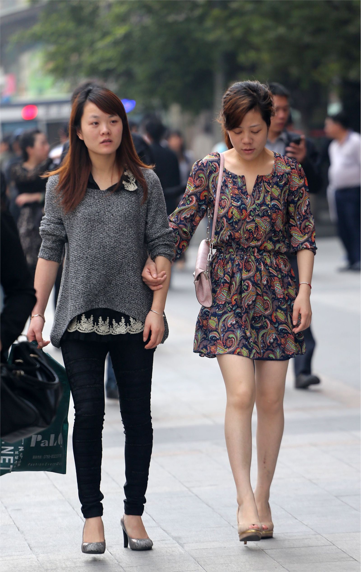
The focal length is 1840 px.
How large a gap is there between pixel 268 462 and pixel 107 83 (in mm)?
42544

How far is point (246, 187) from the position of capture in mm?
7566

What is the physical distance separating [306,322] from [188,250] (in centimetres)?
2645

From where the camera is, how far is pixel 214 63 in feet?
144

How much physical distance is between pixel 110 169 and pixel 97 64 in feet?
131

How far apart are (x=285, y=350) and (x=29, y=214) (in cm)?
833

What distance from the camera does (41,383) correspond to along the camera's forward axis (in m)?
5.75

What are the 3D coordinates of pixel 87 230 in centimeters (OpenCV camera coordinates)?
(-36, -21, 705)

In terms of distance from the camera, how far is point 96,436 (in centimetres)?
715

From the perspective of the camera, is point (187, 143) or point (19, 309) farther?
point (187, 143)

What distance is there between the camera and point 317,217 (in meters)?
40.8

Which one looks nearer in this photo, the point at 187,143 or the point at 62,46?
the point at 62,46

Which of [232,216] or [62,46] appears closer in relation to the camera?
[232,216]

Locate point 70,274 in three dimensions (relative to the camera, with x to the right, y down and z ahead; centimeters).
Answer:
(-43, -4, 712)

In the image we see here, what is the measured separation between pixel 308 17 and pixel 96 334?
26.1m

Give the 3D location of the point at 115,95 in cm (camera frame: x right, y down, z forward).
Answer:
(-25, -74, 717)

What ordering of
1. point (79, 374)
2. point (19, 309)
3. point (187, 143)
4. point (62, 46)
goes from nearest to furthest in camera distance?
1. point (19, 309)
2. point (79, 374)
3. point (62, 46)
4. point (187, 143)

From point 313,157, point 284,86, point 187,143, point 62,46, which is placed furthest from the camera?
point 187,143

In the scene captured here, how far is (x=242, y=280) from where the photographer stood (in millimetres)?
7539

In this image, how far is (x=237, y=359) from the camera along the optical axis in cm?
739

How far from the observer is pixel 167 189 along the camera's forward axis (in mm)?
18594

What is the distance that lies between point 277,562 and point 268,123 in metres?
1.83

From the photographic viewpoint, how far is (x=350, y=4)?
31.9m
